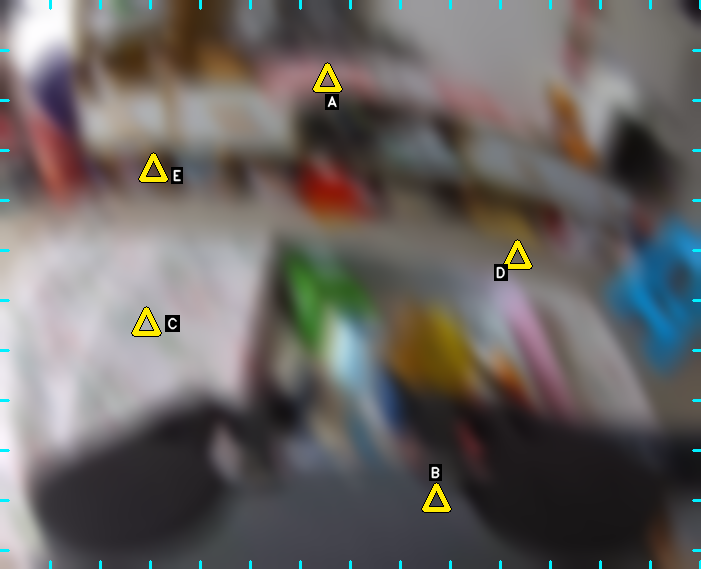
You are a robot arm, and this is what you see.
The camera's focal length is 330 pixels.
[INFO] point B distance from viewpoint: 0.052 meters
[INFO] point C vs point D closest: point C
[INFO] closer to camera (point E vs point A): point A
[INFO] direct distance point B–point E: 1.200 meters
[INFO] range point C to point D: 1.162 meters
